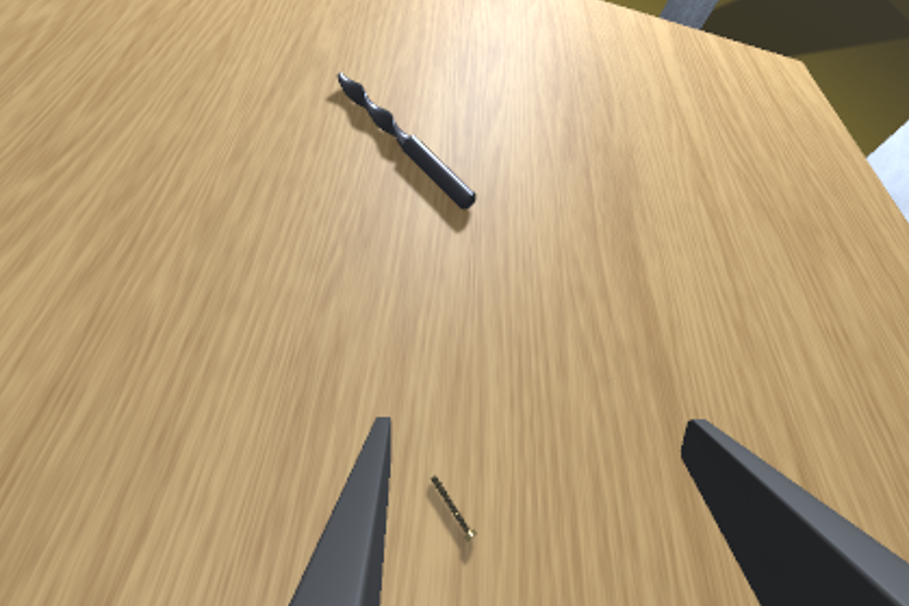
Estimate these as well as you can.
- Point 560,57, the bolt near 458,515: which is nearer to the fingertips?
- the bolt near 458,515
- Point 296,363, the drill bit near 411,146: which is nearer to the fingertips?
- point 296,363
- fingertips to point 523,528, forward component along the approach axis only?
- 4.5 cm
- Is moving up or moving down in the wrist cam view what aims the gripper at point 523,528?
- down
